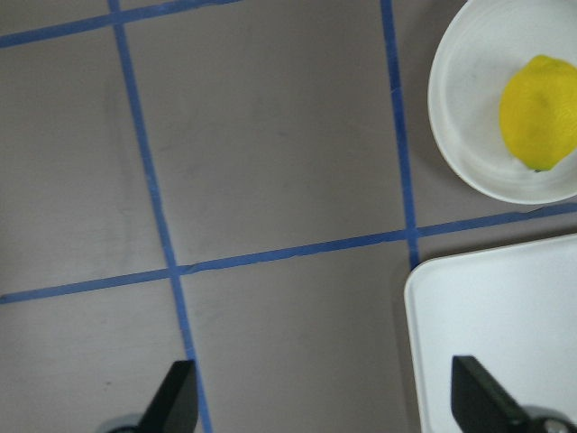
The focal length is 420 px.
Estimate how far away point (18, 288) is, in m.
0.385
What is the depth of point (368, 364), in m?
0.405
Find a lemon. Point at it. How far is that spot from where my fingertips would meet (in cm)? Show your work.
Where the fingertips would meet: at (321, 368), depth ≈ 16.0 cm
Lemon: at (541, 113), depth ≈ 33.0 cm
Forward = object depth - fingertip depth = 33.0 - 16.0 = 17.0 cm
Right of the fingertips ≈ 18.7 cm
Down from the fingertips ≈ -14.1 cm
Straight-line distance = √(forward² + right² + down²) = √(17.0² + 18.7² + (-14.1)²) = 28.9 cm
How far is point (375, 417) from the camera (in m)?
0.416
